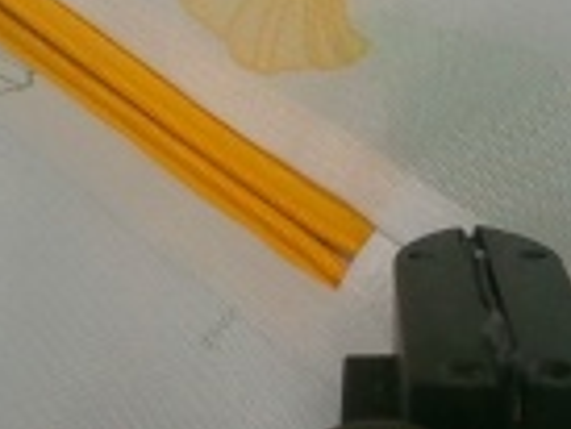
Can you tell if the spot at (181, 347) is more than 5 centimeters away from the camera? -> yes
Tell me how far into the scene the spot at (85, 414) sits, measured from the camera. -> 10.2 centimeters
How far away does the spot at (193, 6) sit from the point where this was shot? -> 13.8 centimeters
I need to know: is the spot at (164, 222) nearer the camera than the spot at (197, 2) is? -> yes
In the actual world, the spot at (418, 102) is how far from the spot at (85, 414)? -> 5.9 centimeters
Please tell me the depth of the spot at (110, 214) as seen from the camera. -> 11.3 centimeters
how far is it the spot at (193, 6) to the spot at (181, 347) -> 5.8 centimeters
